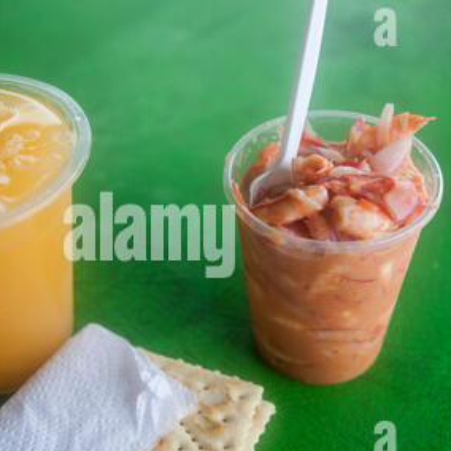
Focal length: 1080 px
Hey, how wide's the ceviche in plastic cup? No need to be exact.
Something like 6 centimetres.
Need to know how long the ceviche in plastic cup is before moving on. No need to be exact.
around 10 centimetres
